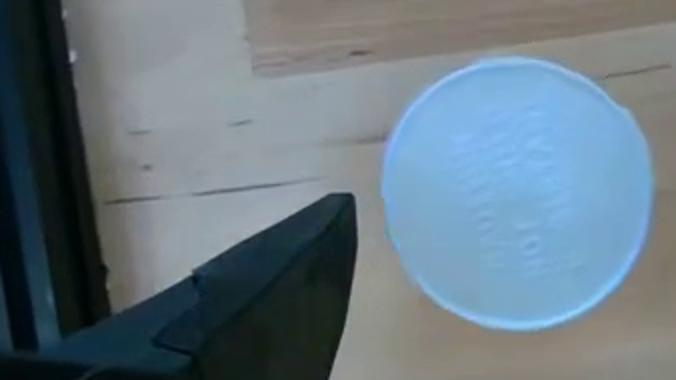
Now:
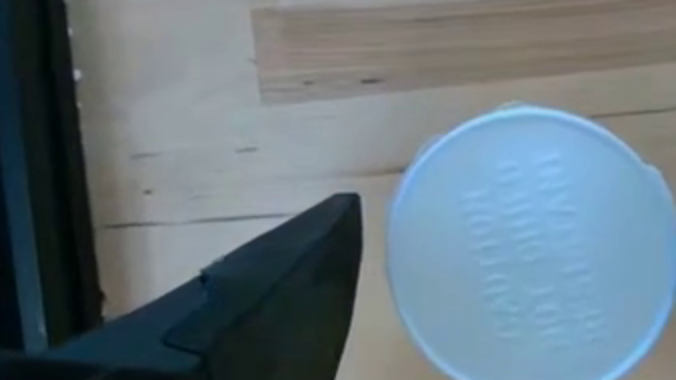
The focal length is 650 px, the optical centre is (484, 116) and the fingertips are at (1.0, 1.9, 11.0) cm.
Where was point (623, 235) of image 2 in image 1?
[598, 171]
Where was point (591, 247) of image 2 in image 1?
[569, 183]
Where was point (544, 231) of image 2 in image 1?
[525, 171]
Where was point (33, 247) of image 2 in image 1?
[38, 223]
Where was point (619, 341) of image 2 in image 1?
[596, 269]
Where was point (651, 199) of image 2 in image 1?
[624, 140]
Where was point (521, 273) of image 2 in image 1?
[505, 210]
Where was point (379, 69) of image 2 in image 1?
[367, 41]
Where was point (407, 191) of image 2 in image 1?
[398, 140]
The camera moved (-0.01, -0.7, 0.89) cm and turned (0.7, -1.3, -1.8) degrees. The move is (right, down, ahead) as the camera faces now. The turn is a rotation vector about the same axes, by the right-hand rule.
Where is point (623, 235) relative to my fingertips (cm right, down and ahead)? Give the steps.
Match in image 1: (598, 171)
Lens distortion: small
Corrected for the turn = (598, 171) rotated by (-0.7, 1.3, 1.8) degrees = (611, 183)
Parallax in y = 183 - 235 = -52 px
Pixels from centre = 183 - 116 = 67 px
Depth = (focal length * move down - pixels from centre * move ahead) / parallax = (650 * (-0.7) - 67 * 0.89) / (-52) = (-455 - 59.63) / (-52) = -514.63 / (-52) = 9.9 cm
Right of the camera = (x - centre x) * depth / focal length = (623 - 484) * 9.9 / 650 = 2.1 cm
Down from the camera = (y - centre y) * depth / focal length = (235 - 116) * 9.9 / 650 = 1.8 cm
From the fingertips = (right, down, depth) - fingertips = (2.1, 1.8, 9.9) - (1.0, 1.9, 11.0) = (1.1, -0.1, -1.1) cm
Between the fingers? yes
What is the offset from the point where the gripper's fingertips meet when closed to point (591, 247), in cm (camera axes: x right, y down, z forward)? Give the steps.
Match in image 1: (569, 183)
Lens distortion: small
Corrected for the turn = (569, 183) rotated by (-0.7, 1.3, 1.8) degrees = (582, 194)
Parallax in y = 194 - 247 = -53 px
Pixels from centre = 194 - 116 = 78 px
Depth = (focal length * move down - pixels from centre * move ahead) / parallax = (650 * (-0.7) - 78 * 0.89) / (-53) = (-455 - 69.42) / (-53) = -524.42 / (-53) = 9.9 cm
Right of the camera = (x - centre x) * depth / focal length = (591 - 484) * 9.9 / 650 = 1.6 cm
Down from the camera = (y - centre y) * depth / focal length = (247 - 116) * 9.9 / 650 = 2.0 cm
From the fingertips = (right, down, depth) - fingertips = (1.6, 2.0, 9.9) - (1.0, 1.9, 11.0) = (0.6, 0.1, -1.1) cm
Between the fingers? yes
